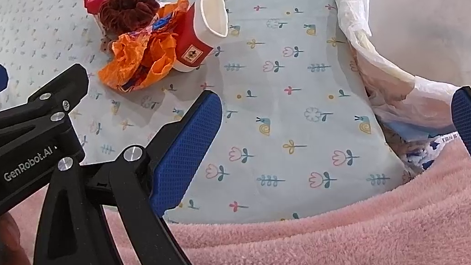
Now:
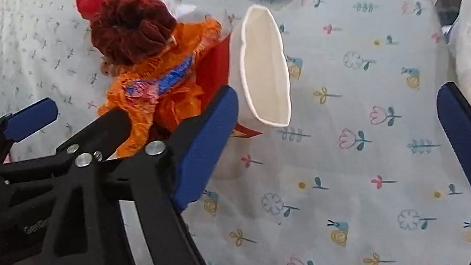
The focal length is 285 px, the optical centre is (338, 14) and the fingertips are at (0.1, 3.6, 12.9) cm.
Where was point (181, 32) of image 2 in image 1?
[162, 11]
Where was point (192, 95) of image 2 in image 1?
[171, 35]
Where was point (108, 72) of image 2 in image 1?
[106, 48]
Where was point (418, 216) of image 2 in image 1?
[319, 111]
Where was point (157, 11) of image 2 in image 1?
out of view
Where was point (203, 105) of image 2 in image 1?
[177, 41]
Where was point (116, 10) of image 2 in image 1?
out of view
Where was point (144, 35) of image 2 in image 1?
[140, 9]
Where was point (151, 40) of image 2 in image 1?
[145, 12]
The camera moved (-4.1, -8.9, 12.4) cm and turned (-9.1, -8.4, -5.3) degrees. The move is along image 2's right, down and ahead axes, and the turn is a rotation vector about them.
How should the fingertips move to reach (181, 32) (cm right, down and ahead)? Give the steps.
Same point in image 1: (162, 11)
Lens distortion: too large to triangulate
Depth by eye ≈ 20.9 cm
Right of the camera ≈ -12.9 cm
Down from the camera ≈ 1.5 cm
From the fingertips = (right, down, depth) - fingertips = (-12.9, 1.5, 20.9) - (0.1, 3.6, 12.9) = (-13.0, -2.1, 8.0) cm
Between the fingers? no
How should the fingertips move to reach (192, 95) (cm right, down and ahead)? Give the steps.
Same point in image 1: (171, 35)
Lens distortion: too large to triangulate
Depth by eye ≈ 16.2 cm
Right of the camera ≈ -9.5 cm
Down from the camera ≈ 5.3 cm
From the fingertips = (right, down, depth) - fingertips = (-9.5, 5.3, 16.2) - (0.1, 3.6, 12.9) = (-9.6, 1.7, 3.3) cm
Between the fingers? no
